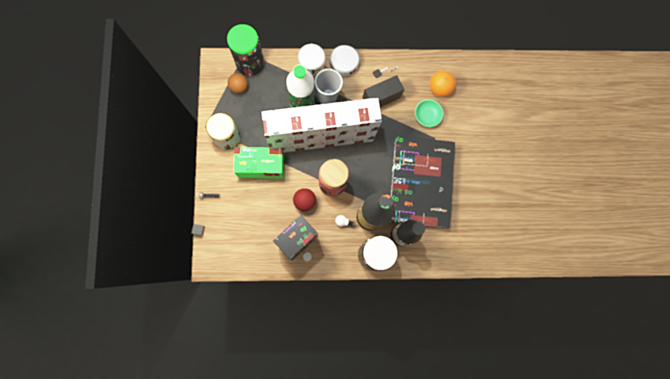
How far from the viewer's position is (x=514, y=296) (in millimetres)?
2203

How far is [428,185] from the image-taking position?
1.281 meters

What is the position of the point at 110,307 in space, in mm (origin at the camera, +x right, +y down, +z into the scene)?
(-1030, 541, 2122)

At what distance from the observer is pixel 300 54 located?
1245mm

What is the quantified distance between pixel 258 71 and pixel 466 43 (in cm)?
147.4

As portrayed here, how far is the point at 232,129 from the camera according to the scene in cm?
120.4

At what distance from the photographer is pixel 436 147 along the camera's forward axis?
1.301 meters

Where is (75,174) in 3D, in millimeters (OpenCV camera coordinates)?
(-1243, -70, 2217)

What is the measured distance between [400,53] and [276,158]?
0.498 meters

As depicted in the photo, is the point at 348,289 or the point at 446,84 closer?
the point at 446,84

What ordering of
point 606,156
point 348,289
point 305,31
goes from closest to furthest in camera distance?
point 606,156
point 348,289
point 305,31

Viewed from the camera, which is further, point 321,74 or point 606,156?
point 606,156

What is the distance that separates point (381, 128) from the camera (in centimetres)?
133.4

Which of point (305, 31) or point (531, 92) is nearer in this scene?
point (531, 92)

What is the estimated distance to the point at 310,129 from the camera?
1134 millimetres

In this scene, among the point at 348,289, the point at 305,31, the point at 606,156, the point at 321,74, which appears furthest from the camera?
the point at 305,31

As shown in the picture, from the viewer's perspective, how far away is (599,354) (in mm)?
2173

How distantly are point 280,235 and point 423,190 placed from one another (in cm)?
42.3

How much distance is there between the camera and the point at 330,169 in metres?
1.157

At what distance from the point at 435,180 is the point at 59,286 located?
182.2cm

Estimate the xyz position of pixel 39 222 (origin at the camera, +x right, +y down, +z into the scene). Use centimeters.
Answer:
(-138.5, 15.4, 217.3)

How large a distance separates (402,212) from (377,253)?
187mm

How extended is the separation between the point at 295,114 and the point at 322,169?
150mm
